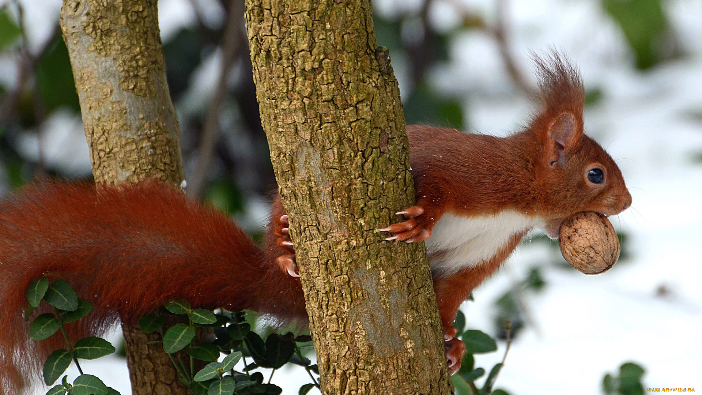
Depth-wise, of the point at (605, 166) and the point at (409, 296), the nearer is the point at (409, 296).
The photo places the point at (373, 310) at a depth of 52.4 cm.
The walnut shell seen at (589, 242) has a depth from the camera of 61.1 cm.
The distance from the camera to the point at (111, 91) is 63.7 cm.
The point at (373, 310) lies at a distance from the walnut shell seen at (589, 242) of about 15.7 cm.
